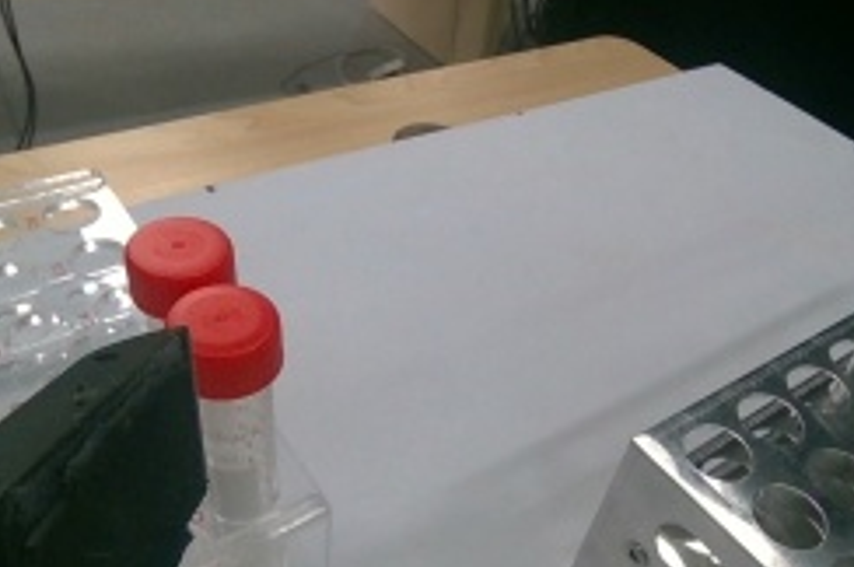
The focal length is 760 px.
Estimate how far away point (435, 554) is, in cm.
25.1
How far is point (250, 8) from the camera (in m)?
2.158
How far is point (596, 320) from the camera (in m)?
0.345
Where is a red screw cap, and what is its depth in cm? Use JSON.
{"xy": [229, 316], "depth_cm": 13.8}
